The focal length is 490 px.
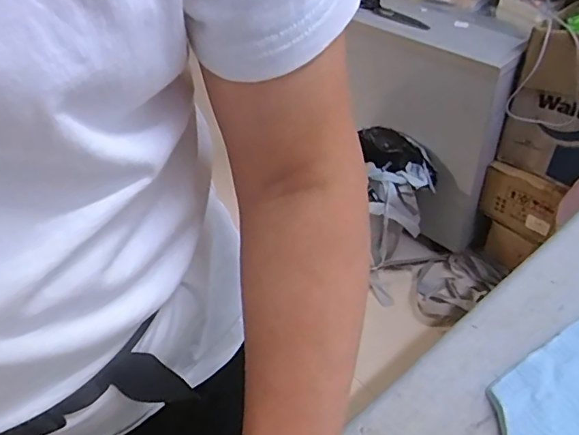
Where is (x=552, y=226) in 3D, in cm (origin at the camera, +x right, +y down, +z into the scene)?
(64.4, 2.6, 120.4)

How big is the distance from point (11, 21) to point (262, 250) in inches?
6.51

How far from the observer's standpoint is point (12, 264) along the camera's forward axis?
193mm

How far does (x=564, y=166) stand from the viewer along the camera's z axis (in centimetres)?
114.8

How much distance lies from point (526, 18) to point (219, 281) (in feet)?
3.948

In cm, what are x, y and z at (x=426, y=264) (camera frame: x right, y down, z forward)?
(41.2, 14.8, 147.4)

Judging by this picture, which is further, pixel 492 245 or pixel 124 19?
pixel 492 245

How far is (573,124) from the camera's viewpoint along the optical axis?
3.669 feet

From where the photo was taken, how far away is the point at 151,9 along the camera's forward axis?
0.179 metres

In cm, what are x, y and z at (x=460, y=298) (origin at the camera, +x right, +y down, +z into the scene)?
(47.1, 22.6, 133.4)

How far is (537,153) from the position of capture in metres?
1.187

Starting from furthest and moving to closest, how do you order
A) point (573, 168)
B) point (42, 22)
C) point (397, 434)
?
point (573, 168)
point (397, 434)
point (42, 22)

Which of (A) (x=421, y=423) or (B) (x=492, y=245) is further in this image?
(B) (x=492, y=245)

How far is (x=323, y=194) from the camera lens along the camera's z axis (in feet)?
0.860

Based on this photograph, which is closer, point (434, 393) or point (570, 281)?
point (434, 393)

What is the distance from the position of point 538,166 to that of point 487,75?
249 millimetres

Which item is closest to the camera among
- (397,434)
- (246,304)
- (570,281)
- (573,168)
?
(246,304)

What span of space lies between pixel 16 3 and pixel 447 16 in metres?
1.303

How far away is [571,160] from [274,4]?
1.133 meters

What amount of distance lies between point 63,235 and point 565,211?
3.965ft

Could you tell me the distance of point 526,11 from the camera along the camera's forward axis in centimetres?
129.6

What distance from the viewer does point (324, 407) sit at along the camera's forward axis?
0.268 meters

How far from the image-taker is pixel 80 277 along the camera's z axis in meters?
0.223
